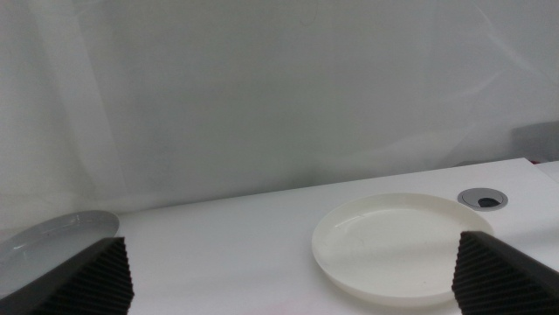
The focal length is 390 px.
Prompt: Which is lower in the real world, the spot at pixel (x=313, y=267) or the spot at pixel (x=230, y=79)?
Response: the spot at pixel (x=313, y=267)

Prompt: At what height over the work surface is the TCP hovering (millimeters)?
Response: 197 mm

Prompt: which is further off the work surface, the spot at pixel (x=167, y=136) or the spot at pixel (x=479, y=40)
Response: the spot at pixel (x=479, y=40)

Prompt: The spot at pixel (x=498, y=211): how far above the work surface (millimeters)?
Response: 0 mm

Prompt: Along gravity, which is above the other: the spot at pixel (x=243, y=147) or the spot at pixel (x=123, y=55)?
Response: the spot at pixel (x=123, y=55)

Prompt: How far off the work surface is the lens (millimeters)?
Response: 270 mm

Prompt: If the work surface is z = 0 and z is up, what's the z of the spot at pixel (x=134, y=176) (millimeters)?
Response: 60 mm

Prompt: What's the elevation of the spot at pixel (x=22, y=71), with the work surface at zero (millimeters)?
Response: 241 mm

